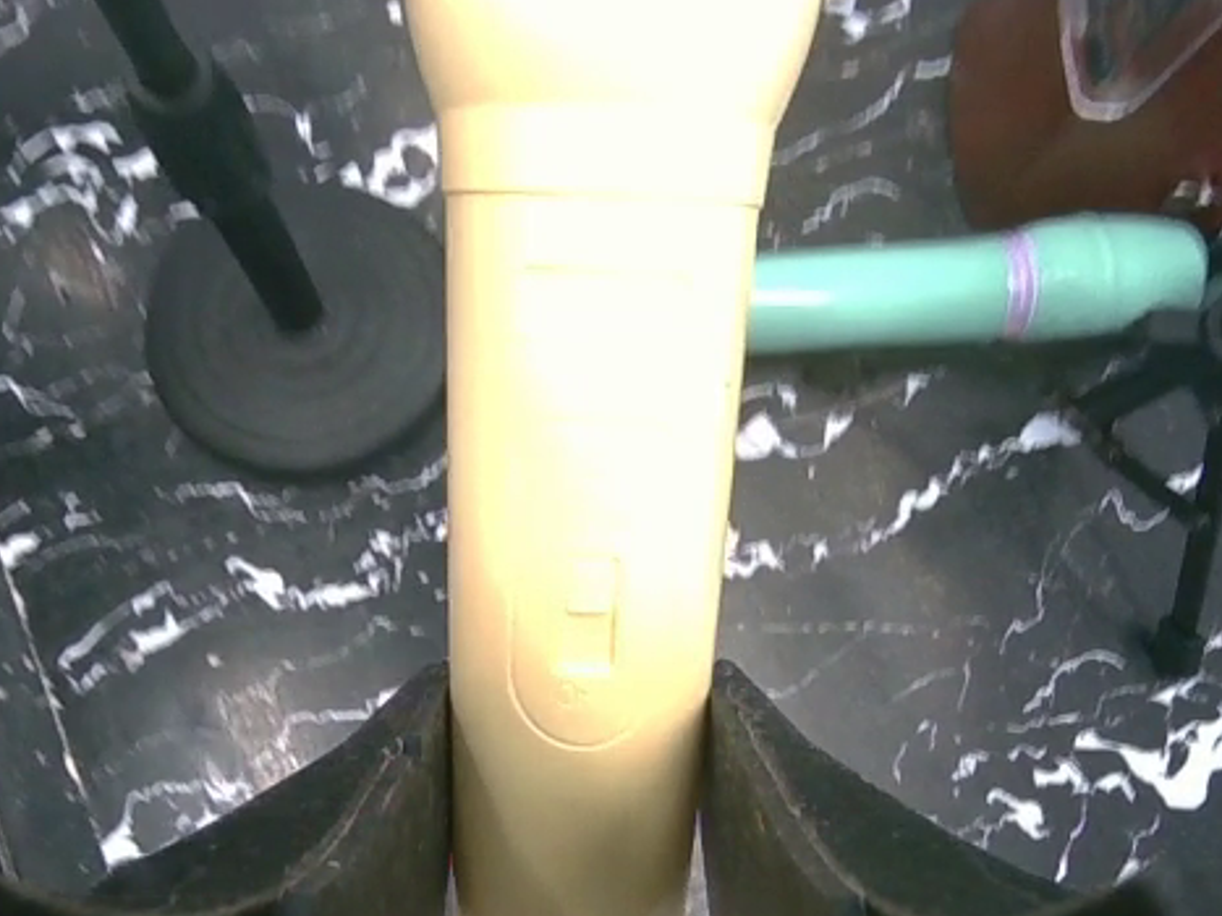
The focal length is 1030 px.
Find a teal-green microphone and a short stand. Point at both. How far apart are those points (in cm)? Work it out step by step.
Teal-green microphone: at (1068, 278), depth ≈ 33.9 cm
Short stand: at (294, 372), depth ≈ 35.2 cm
Offset in the image plane ≈ 26.2 cm
Depth offset = 35.2 - 33.9 = 1.3 cm
Distance = sqrt(offset in the image plane^2 + depth offset^2) = sqrt(26.2^2 + 1.3^2) = 26.2 cm
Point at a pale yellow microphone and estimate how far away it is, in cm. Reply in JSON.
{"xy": [608, 56], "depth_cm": 9.2}
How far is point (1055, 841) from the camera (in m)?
0.348
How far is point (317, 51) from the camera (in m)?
0.379
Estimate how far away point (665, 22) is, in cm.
9.2
